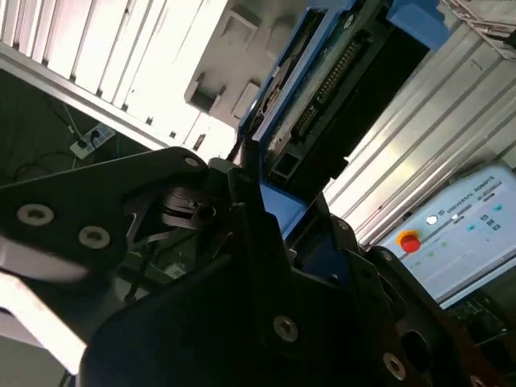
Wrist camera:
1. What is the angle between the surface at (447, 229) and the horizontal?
5°.
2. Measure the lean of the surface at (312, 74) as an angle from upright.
6°.
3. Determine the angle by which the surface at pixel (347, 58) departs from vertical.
60°.
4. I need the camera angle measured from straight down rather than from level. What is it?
32°.
